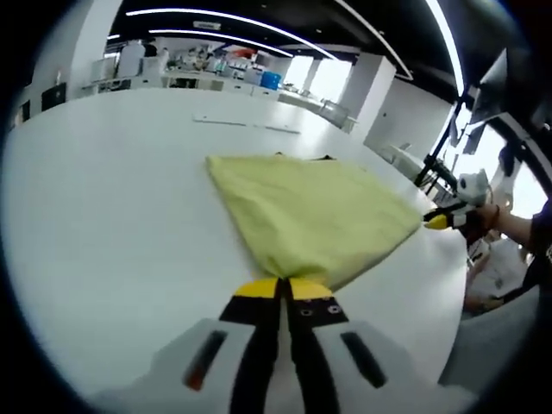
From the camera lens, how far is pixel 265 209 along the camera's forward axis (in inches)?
7.02

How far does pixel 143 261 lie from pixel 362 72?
512.7cm

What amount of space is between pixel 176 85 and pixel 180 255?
16.938ft

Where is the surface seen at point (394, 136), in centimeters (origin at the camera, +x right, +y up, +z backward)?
(313.4, 181.8, -412.2)

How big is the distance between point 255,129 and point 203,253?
0.339m

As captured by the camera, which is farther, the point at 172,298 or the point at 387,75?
the point at 387,75

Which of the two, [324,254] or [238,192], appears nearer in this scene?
[324,254]

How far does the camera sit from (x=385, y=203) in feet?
1.002

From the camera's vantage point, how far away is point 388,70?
3.099 meters

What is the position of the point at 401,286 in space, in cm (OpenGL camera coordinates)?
(13.6, -9.7, -15.8)

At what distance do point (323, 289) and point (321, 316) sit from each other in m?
0.027

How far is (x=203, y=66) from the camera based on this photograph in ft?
13.202

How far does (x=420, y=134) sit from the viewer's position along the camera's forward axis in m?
3.507

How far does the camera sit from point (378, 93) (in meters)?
3.515

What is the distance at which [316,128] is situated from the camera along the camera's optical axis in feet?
2.108

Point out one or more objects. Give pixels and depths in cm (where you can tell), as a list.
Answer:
- garment (315, 216): 20.2 cm
- white table (103, 199)

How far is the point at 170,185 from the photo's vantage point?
16.9 cm

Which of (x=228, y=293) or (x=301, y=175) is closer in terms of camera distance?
(x=228, y=293)
